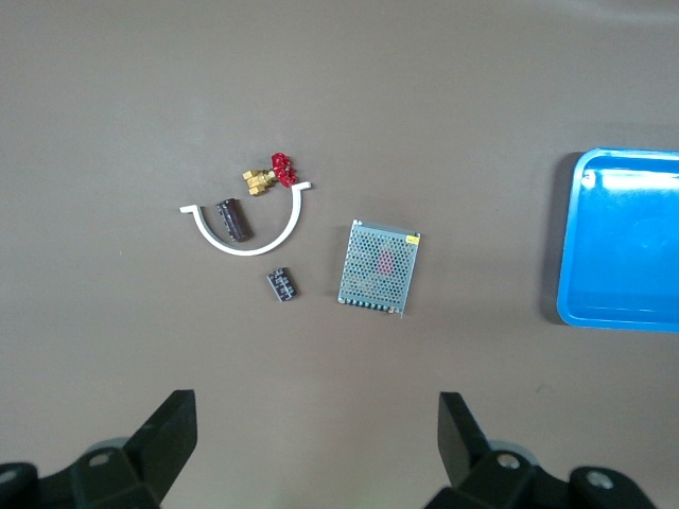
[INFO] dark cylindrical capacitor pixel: <236, 222>
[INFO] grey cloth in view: No
